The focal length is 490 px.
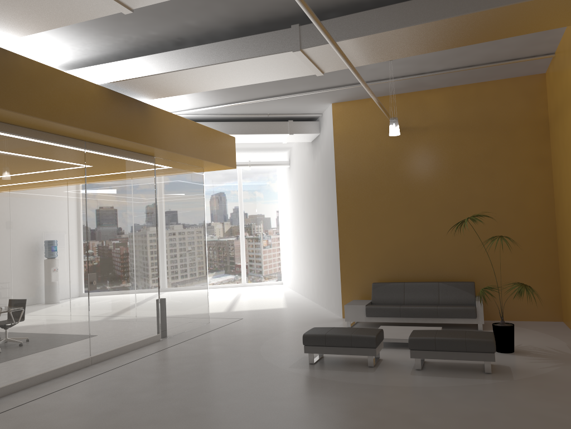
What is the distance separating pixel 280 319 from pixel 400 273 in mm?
2678

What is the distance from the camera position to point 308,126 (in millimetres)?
11549

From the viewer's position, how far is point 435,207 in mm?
9652

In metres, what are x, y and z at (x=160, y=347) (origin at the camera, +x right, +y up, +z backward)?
(-2.08, -2.20, -8.23)

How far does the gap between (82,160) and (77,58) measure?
1.51m

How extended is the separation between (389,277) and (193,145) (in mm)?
4632

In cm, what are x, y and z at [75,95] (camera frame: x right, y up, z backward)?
(-278, 157, -654)

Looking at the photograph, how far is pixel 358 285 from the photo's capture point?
1015cm

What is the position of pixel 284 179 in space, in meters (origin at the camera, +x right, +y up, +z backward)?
(-0.05, 1.20, -17.02)

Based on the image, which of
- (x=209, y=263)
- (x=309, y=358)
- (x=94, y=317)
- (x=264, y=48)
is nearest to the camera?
(x=264, y=48)

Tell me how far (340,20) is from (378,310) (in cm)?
514

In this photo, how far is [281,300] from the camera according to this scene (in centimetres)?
1365

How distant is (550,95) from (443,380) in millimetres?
5761

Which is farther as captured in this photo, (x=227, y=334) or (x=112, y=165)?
(x=227, y=334)

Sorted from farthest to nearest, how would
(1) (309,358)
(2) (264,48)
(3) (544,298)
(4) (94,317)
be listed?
(3) (544,298) → (4) (94,317) → (1) (309,358) → (2) (264,48)

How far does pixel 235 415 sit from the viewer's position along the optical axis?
4.86 m

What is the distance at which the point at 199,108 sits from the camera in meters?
10.3

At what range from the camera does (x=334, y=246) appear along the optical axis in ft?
34.9

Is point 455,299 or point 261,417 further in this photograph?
point 455,299

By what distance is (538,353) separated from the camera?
6690 millimetres

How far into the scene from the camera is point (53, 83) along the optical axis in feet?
20.4

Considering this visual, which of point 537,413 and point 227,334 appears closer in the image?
point 537,413

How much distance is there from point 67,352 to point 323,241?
637 cm
